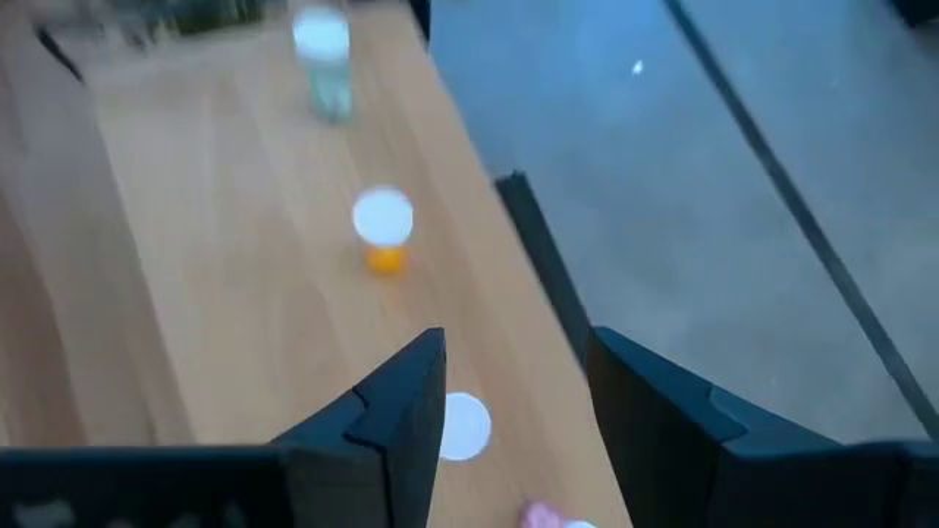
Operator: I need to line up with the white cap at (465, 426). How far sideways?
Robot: 1.6 centimetres left
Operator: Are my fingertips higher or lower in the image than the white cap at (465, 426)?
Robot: Higher
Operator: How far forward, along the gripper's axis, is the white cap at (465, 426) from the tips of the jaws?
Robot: About 6.2 centimetres
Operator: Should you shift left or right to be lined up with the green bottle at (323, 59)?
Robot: Left
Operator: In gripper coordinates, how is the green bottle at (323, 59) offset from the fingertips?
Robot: 8.8 centimetres left, 6.8 centimetres up, 15.9 centimetres forward
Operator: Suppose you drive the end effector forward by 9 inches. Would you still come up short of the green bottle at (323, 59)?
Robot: No
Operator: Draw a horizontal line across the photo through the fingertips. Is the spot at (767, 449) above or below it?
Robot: Below
